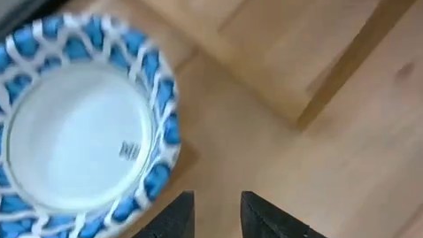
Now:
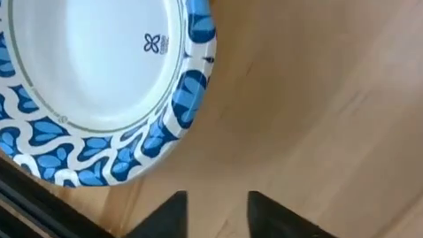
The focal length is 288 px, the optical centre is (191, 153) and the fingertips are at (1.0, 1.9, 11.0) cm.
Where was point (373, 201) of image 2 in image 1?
out of view
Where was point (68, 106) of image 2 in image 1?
[39, 189]
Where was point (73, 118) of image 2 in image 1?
[41, 197]
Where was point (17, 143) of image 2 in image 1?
out of view
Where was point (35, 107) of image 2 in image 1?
[8, 183]
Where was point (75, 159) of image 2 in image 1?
[40, 229]
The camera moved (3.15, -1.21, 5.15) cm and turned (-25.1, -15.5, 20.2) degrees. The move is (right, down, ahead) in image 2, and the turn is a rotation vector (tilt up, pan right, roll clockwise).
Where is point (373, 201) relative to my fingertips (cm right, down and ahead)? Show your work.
Same point in image 1: out of view, so can't triangulate
Estimated depth ≈ 16.0 cm
Right of the camera = (x − centre x) × depth ÷ focal length = (373 − 191) × 16.0 ÷ 288 = 10.1 cm
Down from the camera = (y − centre y) × depth ÷ focal length = (201 − 153) × 16.0 ÷ 288 = 2.7 cm
From the fingertips = (right, down, depth) − fingertips = (10.1, 2.7, 16.0) − (1.0, 1.9, 11.0) = (9.1, 0.8, 5.0) cm
Between the fingers? no
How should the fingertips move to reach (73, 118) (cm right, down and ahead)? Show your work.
Same point in image 1: (41, 197)
Lens distortion: small
Without the rotation = (41, 197) rotated by (25.1, 15.5, -20.2) degrees = (130, 105)
Disparity in x = 130 − 73 = 57 px
Pixels from centre = 130 − 191 = -61 px
Depth = (focal length × move right − pixels from centre × move ahead) ÷ disparity = (288 × 3.15 − (-61) × 5.15) ÷ 57 = (907.2 − (-314.15)) ÷ 57 = 1221.35 ÷ 57 = 21.4 cm
Right of the camera = (x − centre x) × depth ÷ focal length = (73 − 191) × 21.4 ÷ 288 = -8.8 cm
Down from the camera = (y − centre y) × depth ÷ focal length = (118 − 153) × 21.4 ÷ 288 = -2.6 cm
From the fingertips = (right, down, depth) − fingertips = (-8.8, -2.6, 21.4) − (1.0, 1.9, 11.0) = (-9.8, -4.5, 10.4) cm
Between the fingers? no
